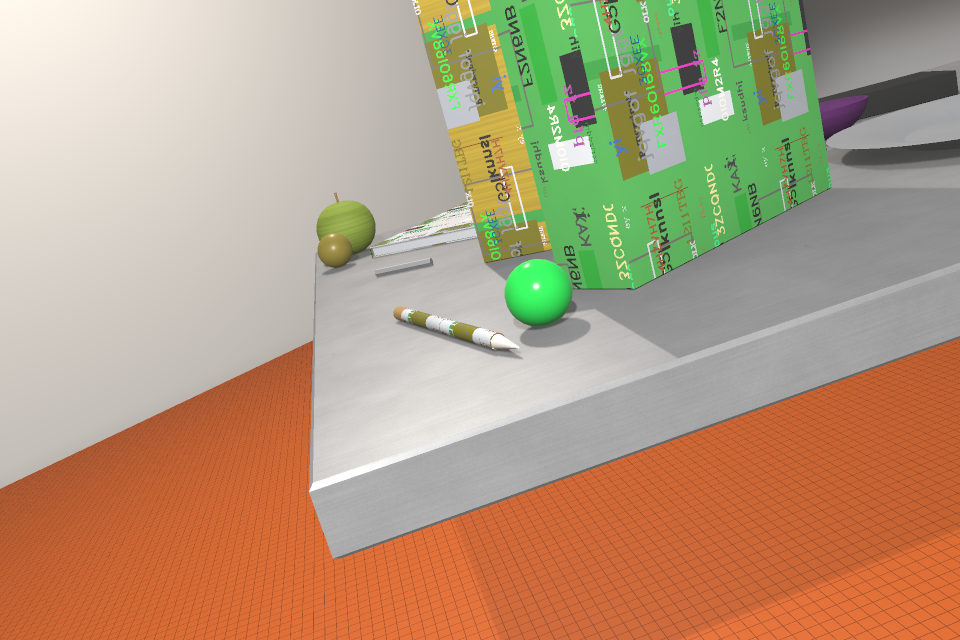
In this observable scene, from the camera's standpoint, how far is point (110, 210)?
317.9cm

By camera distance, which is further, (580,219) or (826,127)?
(826,127)

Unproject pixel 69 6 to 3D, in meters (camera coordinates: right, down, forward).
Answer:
(-1.635, -1.248, 3.084)

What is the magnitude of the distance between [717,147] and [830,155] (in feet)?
0.807

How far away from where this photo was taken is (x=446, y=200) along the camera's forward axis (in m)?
4.552

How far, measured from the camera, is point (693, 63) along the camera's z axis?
406mm

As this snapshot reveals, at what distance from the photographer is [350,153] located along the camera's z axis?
4.059 m

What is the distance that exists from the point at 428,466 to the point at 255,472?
2.190 meters

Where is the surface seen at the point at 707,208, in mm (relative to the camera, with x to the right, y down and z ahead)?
(123, -60, 418)

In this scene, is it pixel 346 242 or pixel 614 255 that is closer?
pixel 614 255

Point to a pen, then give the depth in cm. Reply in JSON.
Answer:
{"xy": [455, 329], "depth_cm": 38.2}

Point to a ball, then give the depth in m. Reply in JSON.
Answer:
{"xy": [335, 250], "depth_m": 0.746}

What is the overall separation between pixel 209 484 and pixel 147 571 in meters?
0.466

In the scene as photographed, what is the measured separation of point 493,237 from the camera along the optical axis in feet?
1.839

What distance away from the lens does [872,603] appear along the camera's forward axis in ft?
3.700

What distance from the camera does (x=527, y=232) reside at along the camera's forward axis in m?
0.550

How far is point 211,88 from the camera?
3.509 metres

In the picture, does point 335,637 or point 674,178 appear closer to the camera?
point 674,178
